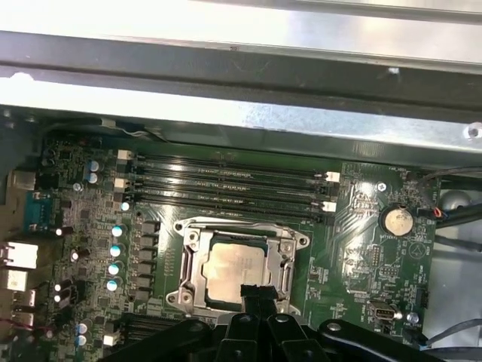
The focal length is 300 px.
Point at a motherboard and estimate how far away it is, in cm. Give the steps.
Pixel: (163, 225)
Endpoints: (61, 248), (431, 248)
Size in pixels = 431 - 61 = 370 px
Real size ≈ 28.6 cm
Depth = focal length × real size / size in pixels = 300 × 28.6 / 370 = 23.2 cm
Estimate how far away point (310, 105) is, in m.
0.075
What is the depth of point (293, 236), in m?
0.220
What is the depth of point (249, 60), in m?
0.074
